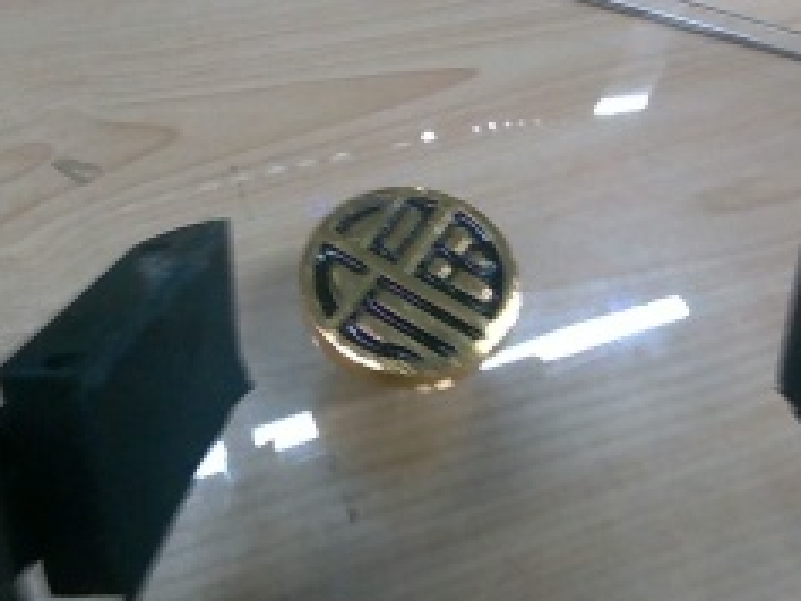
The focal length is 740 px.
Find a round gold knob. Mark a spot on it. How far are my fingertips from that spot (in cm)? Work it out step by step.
Where the fingertips would meet: pixel (507, 294), depth ≈ 11.4 cm
Round gold knob: pixel (405, 283), depth ≈ 11.0 cm
Ahead = object depth - fingertip depth = 11.0 - 11.4 = -0.4 cm
Right of the fingertips ≈ -1.5 cm
Down from the fingertips ≈ -0.2 cm
Distance = sqrt(ahead^2 + right^2 + down^2) = sqrt((-0.4)^2 + (-1.5)^2 + (-0.2)^2) = 1.6 cm
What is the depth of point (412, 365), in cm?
10.3
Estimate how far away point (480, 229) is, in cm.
11.7
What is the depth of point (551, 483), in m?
0.130
